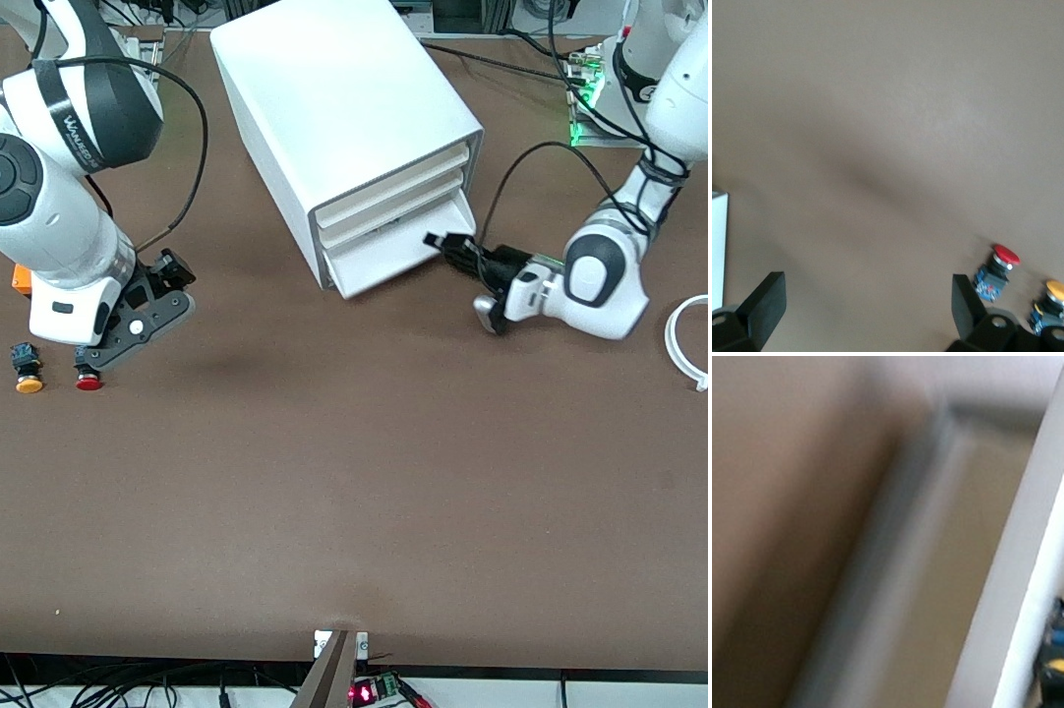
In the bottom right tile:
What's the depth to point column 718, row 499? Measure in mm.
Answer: I'd say 167 millimeters.
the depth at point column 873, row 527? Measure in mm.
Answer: Its depth is about 253 millimeters.
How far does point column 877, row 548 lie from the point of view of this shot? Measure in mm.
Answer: Its depth is about 250 millimeters.
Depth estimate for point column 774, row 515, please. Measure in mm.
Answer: About 192 millimeters.
